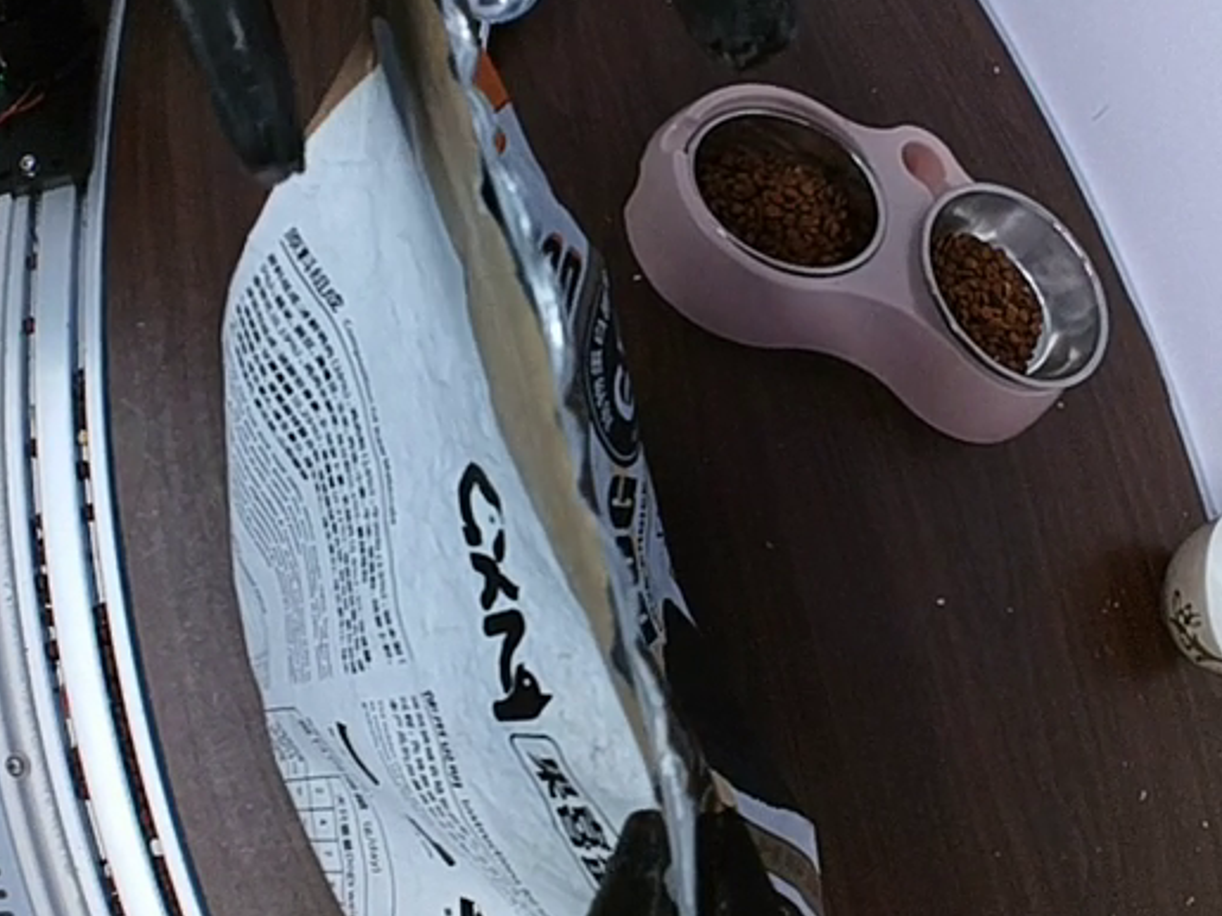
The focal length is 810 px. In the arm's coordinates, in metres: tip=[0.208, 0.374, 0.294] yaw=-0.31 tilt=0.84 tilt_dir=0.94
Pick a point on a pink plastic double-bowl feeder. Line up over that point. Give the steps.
Pink plastic double-bowl feeder: pixel (876, 312)
Going straight down, the gripper lands at: (484, 745)
Error right in the image ≈ 0.194 m
Error up in the image ≈ 0.225 m
Image right, in the arm's axes = (cos(yaw), sin(yaw)) = (cos(-0.31), sin(-0.31)) = (0.952, -0.305)
Image up, in the arm's axes = (-sin(yaw), cos(yaw)) = (0.305, 0.952)
Move = error right × image right + error up × image up = 0.194 × (0.952, -0.305) + 0.225 × (0.305, 0.952) = (0.253, 0.155) m
New position = tip + move = (0.208, 0.374) + (0.253, 0.155) = (0.461, 0.529) m
Distance to move = √(0.253² + 0.155²) = 0.297 m
Already lined up (within 0.02 m)? 0.297 ≥ 0.02, so no
